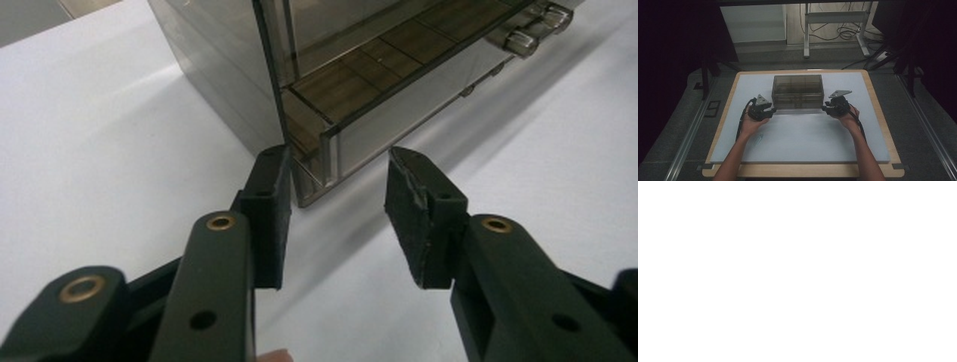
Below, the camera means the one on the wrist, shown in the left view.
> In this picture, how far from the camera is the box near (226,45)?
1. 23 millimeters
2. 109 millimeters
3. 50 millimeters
2.
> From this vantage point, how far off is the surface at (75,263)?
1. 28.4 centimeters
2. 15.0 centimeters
2.
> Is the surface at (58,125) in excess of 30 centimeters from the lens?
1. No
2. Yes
1.
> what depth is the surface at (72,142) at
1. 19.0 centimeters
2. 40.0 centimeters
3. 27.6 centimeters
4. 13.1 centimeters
1.
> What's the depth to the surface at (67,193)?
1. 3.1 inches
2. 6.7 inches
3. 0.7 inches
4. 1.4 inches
2.
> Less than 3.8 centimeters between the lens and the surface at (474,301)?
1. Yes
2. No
2.
